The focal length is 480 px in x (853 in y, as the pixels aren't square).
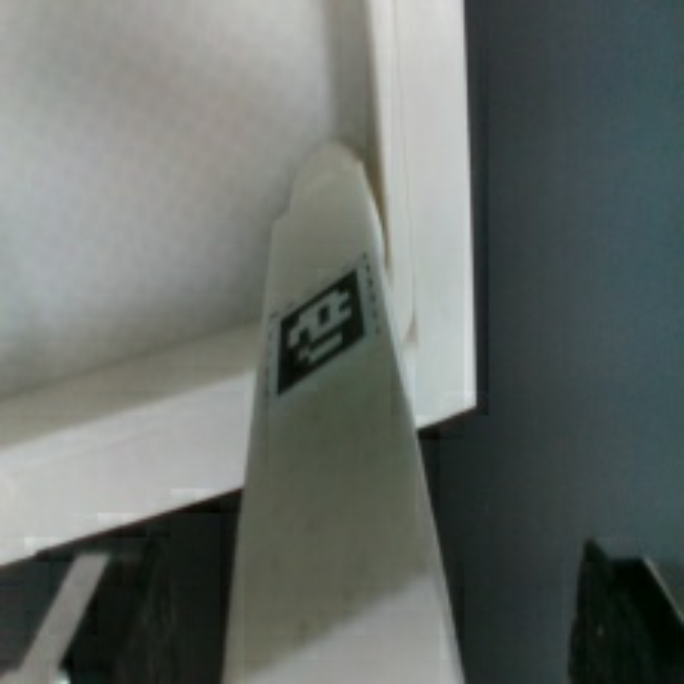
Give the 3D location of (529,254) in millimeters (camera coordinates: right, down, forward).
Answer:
(76, -19, 201)

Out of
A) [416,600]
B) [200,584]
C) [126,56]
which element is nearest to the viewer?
[416,600]

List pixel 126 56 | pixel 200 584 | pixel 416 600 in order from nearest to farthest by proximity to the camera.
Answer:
pixel 416 600 → pixel 126 56 → pixel 200 584

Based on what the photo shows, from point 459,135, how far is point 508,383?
0.09 metres

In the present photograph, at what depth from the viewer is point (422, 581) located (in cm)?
6.4

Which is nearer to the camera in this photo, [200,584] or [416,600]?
[416,600]

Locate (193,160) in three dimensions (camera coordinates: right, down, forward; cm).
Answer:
(-5.7, -3.7, 17.9)

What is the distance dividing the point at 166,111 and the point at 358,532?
0.14 meters

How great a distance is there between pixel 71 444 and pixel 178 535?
61mm

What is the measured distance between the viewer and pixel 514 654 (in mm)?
260

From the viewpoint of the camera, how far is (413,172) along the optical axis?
0.16m

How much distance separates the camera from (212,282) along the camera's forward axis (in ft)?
0.63

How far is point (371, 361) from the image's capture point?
0.10m

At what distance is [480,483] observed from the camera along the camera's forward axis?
0.23 meters

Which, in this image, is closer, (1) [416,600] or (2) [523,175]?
(1) [416,600]

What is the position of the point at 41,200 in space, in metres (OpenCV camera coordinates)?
(-0.113, -0.028, 0.179)

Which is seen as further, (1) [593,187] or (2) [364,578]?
(1) [593,187]

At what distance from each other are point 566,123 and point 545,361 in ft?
0.20

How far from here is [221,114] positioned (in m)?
0.18

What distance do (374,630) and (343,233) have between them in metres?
0.08

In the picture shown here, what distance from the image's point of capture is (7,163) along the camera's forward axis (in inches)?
6.87

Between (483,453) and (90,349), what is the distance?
0.17 metres

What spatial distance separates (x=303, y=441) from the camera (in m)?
0.09
